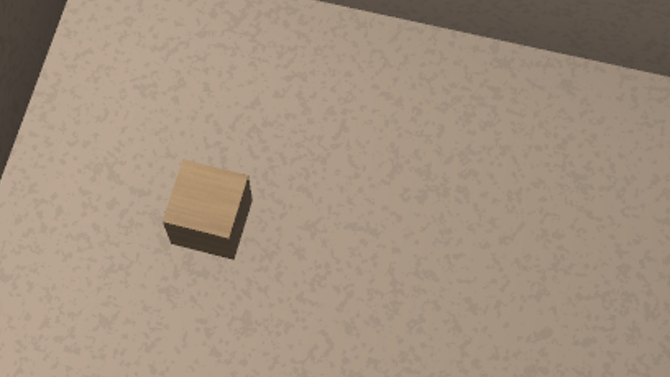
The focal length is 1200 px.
Give me the range from the camera to point <273, 163>. Give it in cm. Just the number. 45.4
So how far away from us is the cube @ <207, 208> in this picture? Give it in cm. Just the number. 42.1
The cube @ <207, 208> is how far from point <91, 123>? Give it in cm. Just the number. 7.1
Find the depth of point <206, 235>. Give it in cm. Just the number. 42.1
is the camera less than 20 cm away from point <91, 123> no
camera to point <419, 130> distance pls
Give it in cm. Just the number. 45.9
How far would I have to move to get from point <301, 312> to point <206, 235> in a straight line? Give it in cm. Just the number. 4.5
